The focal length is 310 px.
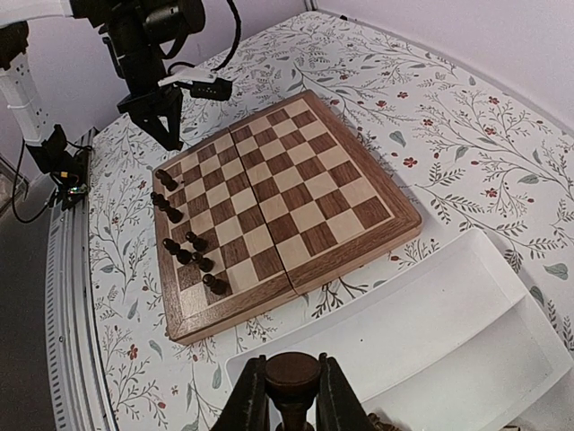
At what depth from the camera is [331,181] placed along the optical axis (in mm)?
338

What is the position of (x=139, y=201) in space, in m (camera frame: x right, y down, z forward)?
(-0.247, -0.020, 0.466)

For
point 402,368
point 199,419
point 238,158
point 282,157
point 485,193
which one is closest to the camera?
point 402,368

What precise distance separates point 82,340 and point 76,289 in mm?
95

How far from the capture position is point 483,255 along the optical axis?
0.822 ft

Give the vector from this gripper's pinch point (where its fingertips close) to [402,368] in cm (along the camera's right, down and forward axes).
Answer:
(9.8, 8.3, 13.8)

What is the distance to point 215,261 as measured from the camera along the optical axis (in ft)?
1.06

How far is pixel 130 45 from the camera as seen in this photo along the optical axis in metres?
0.30

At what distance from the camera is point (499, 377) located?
19.5cm

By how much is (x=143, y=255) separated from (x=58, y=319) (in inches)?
7.87

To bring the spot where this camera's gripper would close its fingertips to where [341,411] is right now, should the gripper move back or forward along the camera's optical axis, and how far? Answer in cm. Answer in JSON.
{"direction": "back", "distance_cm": 3.2}

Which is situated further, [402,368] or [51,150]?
[51,150]

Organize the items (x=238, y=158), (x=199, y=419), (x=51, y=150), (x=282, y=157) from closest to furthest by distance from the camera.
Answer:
(x=199, y=419), (x=282, y=157), (x=238, y=158), (x=51, y=150)

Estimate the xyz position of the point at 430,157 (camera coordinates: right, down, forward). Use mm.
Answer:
(175, -69, 347)

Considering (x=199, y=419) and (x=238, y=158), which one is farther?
(x=238, y=158)

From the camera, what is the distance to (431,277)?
268 millimetres

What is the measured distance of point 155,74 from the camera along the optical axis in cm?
33.9

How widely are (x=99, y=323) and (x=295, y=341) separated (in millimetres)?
287

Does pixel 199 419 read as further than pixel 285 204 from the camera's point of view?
No

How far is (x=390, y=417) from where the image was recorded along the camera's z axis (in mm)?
210

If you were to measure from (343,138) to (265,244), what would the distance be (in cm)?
16.5

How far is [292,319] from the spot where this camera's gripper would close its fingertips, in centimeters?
20.3

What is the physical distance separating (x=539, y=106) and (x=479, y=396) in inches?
16.41

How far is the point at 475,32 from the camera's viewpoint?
1.235 ft

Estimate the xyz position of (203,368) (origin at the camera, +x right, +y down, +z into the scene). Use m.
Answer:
(-0.089, 0.162, 0.284)

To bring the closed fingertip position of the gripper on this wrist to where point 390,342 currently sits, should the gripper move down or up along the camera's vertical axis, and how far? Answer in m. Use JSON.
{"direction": "down", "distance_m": 0.063}

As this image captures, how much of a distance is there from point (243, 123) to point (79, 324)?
0.40m
